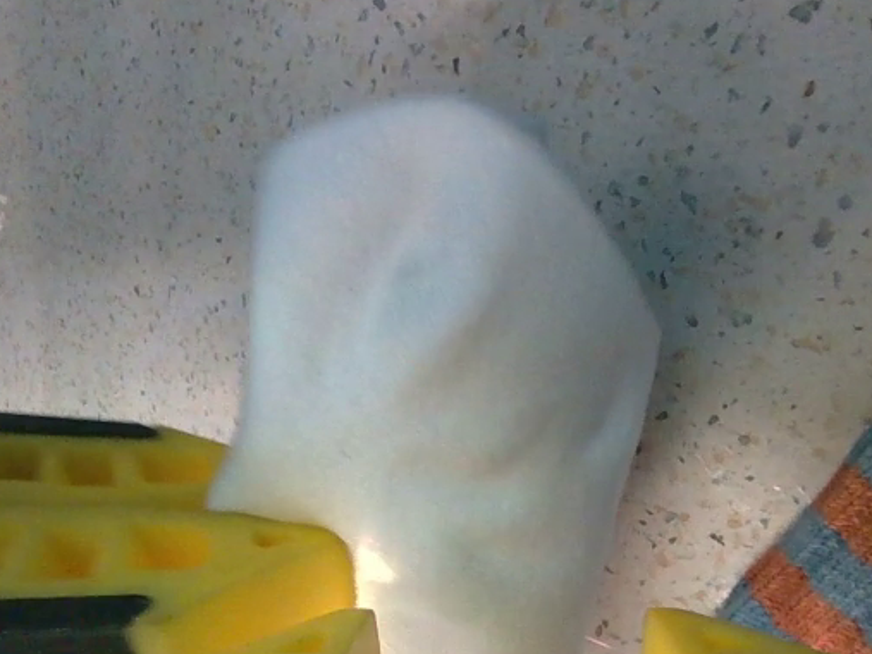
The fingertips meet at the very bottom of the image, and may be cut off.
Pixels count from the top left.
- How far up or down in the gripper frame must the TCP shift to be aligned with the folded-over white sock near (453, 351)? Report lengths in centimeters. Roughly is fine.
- up 4 centimeters
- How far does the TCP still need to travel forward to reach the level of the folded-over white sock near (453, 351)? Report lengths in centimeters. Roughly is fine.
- 2 centimeters
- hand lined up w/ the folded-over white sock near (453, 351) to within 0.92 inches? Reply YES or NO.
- NO
